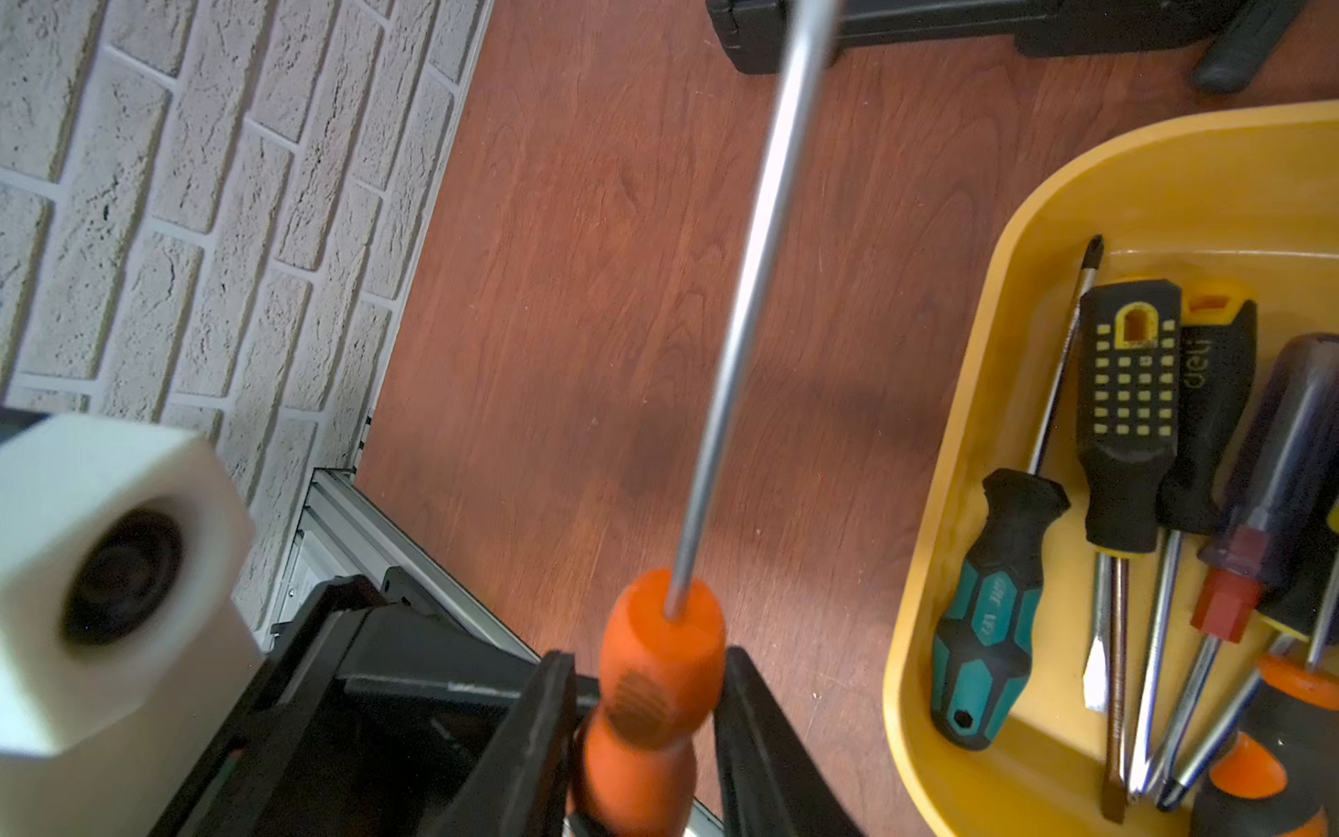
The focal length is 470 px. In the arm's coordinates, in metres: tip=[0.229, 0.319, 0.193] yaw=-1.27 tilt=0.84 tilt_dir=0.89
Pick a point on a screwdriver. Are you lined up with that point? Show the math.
Screwdriver: pixel (983, 632)
Going straight down, the gripper lands at: (651, 679)
Gap right in the image ≈ 0.063 m
Gap up in the image ≈ -0.010 m (as if seen from straight overhead; perspective puts the point's pixel above the landing spot)
Image right, in the arm's axes = (cos(yaw), sin(yaw)) = (cos(-1.27), sin(-1.27)) = (0.296, -0.955)
Image up, in the arm's axes = (-sin(yaw), cos(yaw)) = (0.955, 0.296)
Move = gap right × image right + gap up × image up = 0.063 × (0.296, -0.955) + (-0.010) × (0.955, 0.296) = (0.009, -0.063) m
New position = tip + move = (0.229, 0.319) + (0.009, -0.063) = (0.238, 0.256) m
Length of the move = √(0.009² + (-0.063)²) = 0.064 m
Lined up (within 0.02 m)? 0.064 ≥ 0.02, so no
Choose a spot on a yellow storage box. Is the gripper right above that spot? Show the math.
Yellow storage box: pixel (1183, 199)
Going straight down, the gripper lands at: (651, 679)
Gap right in the image ≈ 0.141 m
Gap up in the image ≈ 0.141 m
Image right, in the arm's axes = (cos(yaw), sin(yaw)) = (cos(-1.27), sin(-1.27)) = (0.296, -0.955)
Image up, in the arm's axes = (-sin(yaw), cos(yaw)) = (0.955, 0.296)
Move = gap right × image right + gap up × image up = 0.141 × (0.296, -0.955) + 0.141 × (0.955, 0.296) = (0.176, -0.093) m
New position = tip + move = (0.229, 0.319) + (0.176, -0.093) = (0.405, 0.226) m
Length of the move = √(0.176² + (-0.093)²) = 0.199 m
Lined up (within 0.02 m)? 0.199 ≥ 0.02, so no
